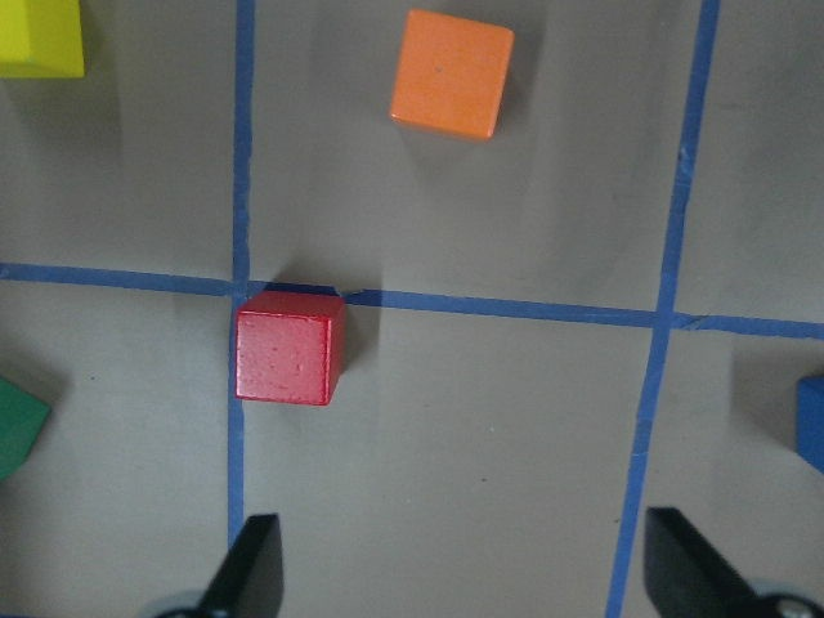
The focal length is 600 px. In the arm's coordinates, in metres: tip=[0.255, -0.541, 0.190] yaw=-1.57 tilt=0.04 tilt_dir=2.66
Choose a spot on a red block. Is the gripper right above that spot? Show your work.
Red block: at (290, 334)
Where the gripper would land: (441, 358)
Gap right in the picture ≈ -0.077 m
Gap up in the picture ≈ 0.026 m
Picture right, in the arm's axes = (cos(yaw), sin(yaw)) = (cos(-1.57), sin(-1.57)) = (0.001, -1.000)
Picture up, in the arm's axes = (-sin(yaw), cos(yaw)) = (1.000, 0.001)
Move = gap right × picture right + gap up × picture up = -0.077 × (0.001, -1.000) + 0.026 × (1.000, 0.001) = (0.026, 0.077) m
Target = tip + move = (0.255, -0.541) + (0.026, 0.077) = (0.281, -0.464) m
Distance to move = √(0.026² + 0.077²) = 0.081 m
Lined up (within 0.02 m)? 0.081 ≥ 0.02, so no
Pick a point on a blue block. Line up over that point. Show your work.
Blue block: at (805, 447)
Where the gripper would land: (441, 358)
Gap right in the picture ≈ 0.211 m
Gap up in the picture ≈ -0.056 m
Picture right, in the arm's axes = (cos(yaw), sin(yaw)) = (cos(-1.57), sin(-1.57)) = (0.001, -1.000)
Picture up, in the arm's axes = (-sin(yaw), cos(yaw)) = (1.000, 0.001)
Move = gap right × picture right + gap up × picture up = 0.211 × (0.001, -1.000) + (-0.056) × (1.000, 0.001) = (-0.056, -0.211) m
Target = tip + move = (0.255, -0.541) + (-0.056, -0.211) = (0.199, -0.752) m
Distance to move = √((-0.056)² + (-0.211)²) = 0.218 m
Lined up before the move (within 0.02 m)? 0.218 ≥ 0.02, so no
